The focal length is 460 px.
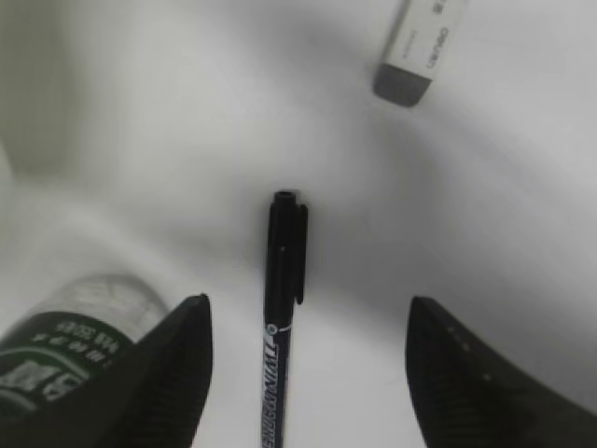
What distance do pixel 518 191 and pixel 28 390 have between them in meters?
0.168

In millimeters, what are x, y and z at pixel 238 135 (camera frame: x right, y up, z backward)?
(-22, 26, -166)

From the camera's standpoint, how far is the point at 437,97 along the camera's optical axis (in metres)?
0.161

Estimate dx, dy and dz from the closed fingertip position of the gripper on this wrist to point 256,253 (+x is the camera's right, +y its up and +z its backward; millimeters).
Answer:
(-19, 14, -58)

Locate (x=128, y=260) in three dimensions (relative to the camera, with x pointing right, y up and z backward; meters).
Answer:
(-0.067, -0.021, -0.180)

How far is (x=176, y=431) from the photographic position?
9.3 cm

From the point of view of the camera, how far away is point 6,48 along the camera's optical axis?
0.158 meters

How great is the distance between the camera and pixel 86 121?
0.165 m

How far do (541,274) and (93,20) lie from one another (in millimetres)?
187

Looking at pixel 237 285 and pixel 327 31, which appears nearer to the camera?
pixel 327 31

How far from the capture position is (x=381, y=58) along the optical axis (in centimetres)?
15.7

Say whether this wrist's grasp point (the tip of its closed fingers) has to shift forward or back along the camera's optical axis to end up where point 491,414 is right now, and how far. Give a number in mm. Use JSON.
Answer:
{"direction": "back", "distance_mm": 49}

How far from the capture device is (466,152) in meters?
0.167

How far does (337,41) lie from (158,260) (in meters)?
0.106

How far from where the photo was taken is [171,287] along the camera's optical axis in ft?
0.600

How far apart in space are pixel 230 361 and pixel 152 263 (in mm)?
53

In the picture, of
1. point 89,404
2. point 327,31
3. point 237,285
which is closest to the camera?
point 89,404

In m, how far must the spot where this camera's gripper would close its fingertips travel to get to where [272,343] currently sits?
0.070

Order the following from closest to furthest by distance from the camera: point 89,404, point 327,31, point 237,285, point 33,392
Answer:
point 89,404 < point 33,392 < point 327,31 < point 237,285

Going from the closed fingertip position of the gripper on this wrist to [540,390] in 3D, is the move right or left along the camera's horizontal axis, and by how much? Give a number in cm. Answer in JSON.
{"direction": "right", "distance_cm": 3.8}

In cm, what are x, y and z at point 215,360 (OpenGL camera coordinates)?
(-3.5, -6.4, -19.3)

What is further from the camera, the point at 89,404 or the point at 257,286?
the point at 257,286

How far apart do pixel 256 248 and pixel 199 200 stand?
2.9cm

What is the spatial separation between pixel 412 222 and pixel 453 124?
0.127 feet

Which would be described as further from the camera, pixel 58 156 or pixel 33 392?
pixel 58 156

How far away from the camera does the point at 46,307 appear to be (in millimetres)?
157

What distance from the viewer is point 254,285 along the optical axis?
0.599 feet
